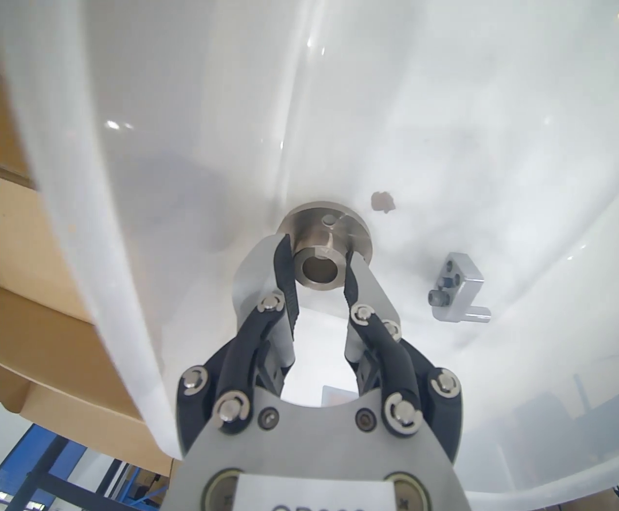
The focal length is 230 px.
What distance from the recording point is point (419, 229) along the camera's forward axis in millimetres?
130

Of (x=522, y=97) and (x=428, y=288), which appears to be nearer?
(x=522, y=97)

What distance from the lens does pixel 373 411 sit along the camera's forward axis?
0.061 m

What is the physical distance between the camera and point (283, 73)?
3.74 inches

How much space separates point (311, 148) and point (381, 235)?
0.061 meters

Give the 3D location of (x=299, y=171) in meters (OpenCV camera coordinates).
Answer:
(-0.005, -0.042, 0.117)

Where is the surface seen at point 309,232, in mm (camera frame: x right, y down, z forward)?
(0, -13, 127)

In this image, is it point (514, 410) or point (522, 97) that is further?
point (514, 410)

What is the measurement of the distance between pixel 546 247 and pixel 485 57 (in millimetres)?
108

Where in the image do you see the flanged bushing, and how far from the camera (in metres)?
(335,228), 0.126 metres

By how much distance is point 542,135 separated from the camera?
98 mm

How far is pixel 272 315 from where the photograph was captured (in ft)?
0.291

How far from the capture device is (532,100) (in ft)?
0.299

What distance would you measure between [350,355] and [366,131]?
3.85 inches

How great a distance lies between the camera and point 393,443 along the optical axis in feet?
0.179

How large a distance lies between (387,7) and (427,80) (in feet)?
0.099

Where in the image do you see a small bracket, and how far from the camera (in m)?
(455, 293), 0.134 m

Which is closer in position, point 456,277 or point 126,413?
point 456,277

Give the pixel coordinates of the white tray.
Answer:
(437, 120)

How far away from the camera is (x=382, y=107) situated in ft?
0.326
